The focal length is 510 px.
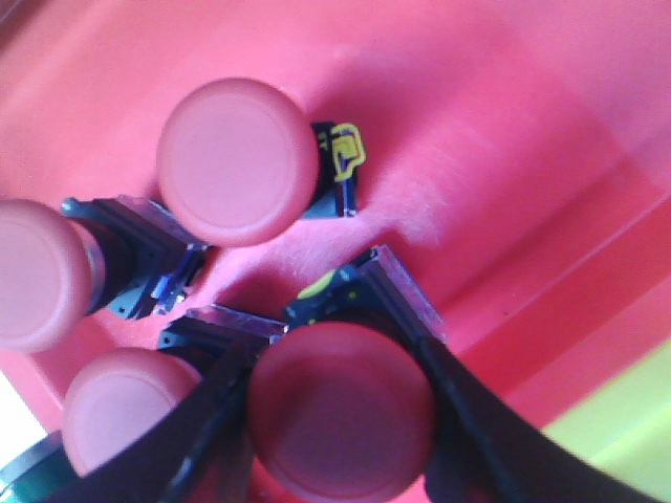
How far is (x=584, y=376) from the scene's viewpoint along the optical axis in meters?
0.148

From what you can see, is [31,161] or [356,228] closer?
[356,228]

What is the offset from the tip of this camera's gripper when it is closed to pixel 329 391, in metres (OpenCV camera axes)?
(-0.003, -0.005, -0.026)

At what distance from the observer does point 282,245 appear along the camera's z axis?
0.192m

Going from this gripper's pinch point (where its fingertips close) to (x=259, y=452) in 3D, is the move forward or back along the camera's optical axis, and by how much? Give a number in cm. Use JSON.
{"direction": "back", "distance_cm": 2.1}

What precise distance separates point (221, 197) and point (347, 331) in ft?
0.150

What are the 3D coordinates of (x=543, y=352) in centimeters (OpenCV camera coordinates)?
(6.3, 3.4, 15.5)

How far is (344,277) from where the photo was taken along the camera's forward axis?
0.137 meters

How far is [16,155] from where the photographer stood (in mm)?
212

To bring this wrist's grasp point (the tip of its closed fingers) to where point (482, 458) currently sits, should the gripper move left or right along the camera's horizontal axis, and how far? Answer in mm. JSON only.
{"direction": "right", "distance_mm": 17}

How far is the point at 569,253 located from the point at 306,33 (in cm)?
11.9

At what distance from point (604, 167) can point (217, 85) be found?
12.6 centimetres

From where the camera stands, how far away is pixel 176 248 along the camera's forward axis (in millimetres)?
172

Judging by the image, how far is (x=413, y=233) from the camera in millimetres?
182

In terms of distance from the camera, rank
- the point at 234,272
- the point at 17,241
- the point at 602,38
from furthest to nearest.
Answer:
the point at 234,272 → the point at 602,38 → the point at 17,241

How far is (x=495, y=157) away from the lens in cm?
17.6

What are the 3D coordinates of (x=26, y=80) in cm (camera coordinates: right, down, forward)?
(-12.2, -6.4, 20.8)

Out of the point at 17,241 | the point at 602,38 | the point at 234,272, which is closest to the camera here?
the point at 17,241

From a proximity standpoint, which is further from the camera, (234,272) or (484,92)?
(234,272)

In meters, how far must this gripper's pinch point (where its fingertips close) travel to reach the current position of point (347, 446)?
0.026

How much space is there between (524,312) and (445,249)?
3.3 centimetres

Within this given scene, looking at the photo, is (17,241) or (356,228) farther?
(356,228)

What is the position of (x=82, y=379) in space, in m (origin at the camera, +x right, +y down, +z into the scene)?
(-0.060, 0.034, 0.126)

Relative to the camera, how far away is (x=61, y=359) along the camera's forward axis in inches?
7.44

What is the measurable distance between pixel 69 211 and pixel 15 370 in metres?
0.066

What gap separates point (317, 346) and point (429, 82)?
0.119 m

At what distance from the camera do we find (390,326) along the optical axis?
0.429ft
